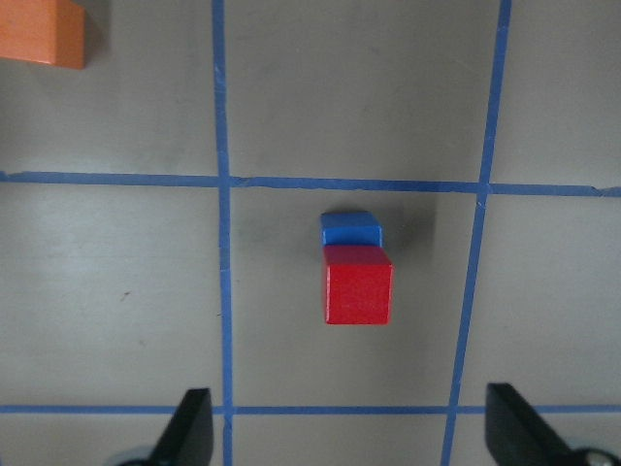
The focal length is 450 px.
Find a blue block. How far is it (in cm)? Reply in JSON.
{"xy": [352, 228], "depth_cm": 36.9}
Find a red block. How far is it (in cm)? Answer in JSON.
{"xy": [356, 271], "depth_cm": 32.9}
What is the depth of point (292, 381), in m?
0.458
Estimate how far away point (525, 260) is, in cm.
43.3
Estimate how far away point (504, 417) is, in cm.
13.1
